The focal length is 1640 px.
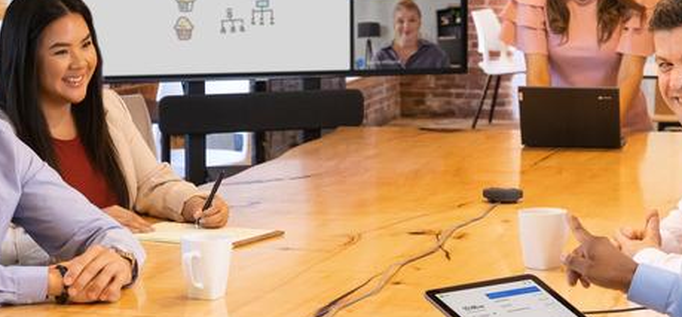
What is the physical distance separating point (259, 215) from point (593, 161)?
51.5 inches

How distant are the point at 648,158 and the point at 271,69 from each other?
1.46 meters

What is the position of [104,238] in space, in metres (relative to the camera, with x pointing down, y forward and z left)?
(0.15, 3.08, 0.45)

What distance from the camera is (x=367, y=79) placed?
11.5 m

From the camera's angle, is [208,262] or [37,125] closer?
[208,262]

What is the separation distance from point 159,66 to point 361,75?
0.72 meters

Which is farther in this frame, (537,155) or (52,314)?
(537,155)

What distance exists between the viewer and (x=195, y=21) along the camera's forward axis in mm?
5505

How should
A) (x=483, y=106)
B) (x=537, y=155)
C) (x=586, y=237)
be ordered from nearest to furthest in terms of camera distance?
(x=586, y=237)
(x=537, y=155)
(x=483, y=106)

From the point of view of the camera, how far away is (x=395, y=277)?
9.86 feet

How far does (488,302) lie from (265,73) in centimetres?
319

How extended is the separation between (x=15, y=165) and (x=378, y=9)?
103 inches

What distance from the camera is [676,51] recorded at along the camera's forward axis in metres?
3.07

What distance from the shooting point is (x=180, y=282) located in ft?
9.76

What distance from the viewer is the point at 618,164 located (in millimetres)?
4609

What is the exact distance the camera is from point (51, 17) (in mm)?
3737

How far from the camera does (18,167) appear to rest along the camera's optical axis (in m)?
3.21

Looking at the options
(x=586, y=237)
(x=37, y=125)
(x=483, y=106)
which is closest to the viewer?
(x=586, y=237)

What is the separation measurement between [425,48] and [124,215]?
2282mm

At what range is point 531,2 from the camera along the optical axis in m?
5.29

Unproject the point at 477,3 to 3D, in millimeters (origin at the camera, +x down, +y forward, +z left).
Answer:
(-1173, 12452, -1035)

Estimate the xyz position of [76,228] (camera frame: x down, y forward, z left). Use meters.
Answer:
(0.14, 3.23, 0.52)

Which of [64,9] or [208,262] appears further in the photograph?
[64,9]
